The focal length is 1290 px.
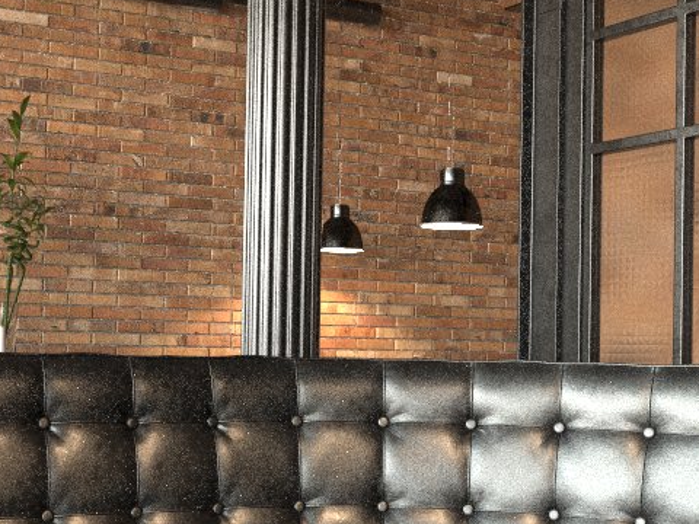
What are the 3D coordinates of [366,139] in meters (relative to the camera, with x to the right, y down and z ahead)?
(0.10, -0.76, 8.09)

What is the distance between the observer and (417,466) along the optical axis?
2.63 meters

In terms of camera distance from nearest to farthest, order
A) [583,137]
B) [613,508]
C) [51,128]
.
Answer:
[613,508], [583,137], [51,128]

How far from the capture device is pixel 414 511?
2.61m

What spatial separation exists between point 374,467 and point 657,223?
1.08 m

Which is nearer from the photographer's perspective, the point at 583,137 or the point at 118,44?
the point at 583,137

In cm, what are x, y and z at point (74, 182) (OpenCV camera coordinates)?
(-151, -44, 709)

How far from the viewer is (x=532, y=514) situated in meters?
2.57

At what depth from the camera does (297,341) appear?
3190 mm

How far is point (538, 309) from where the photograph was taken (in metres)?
3.62

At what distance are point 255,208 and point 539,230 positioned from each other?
873 millimetres

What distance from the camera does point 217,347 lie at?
24.6ft

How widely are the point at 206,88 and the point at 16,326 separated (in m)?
1.79

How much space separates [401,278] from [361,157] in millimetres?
800

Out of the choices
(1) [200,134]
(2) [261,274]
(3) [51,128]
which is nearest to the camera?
(2) [261,274]

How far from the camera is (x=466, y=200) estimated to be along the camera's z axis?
18.9 feet

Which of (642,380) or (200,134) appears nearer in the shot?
(642,380)

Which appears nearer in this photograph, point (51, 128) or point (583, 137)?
point (583, 137)

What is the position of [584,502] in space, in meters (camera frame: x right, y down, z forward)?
(0.46, 0.47, 2.52)

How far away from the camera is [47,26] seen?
7063 mm

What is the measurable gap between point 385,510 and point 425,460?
131mm

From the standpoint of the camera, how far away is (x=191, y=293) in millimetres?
7422

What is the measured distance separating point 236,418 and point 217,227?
16.3 ft
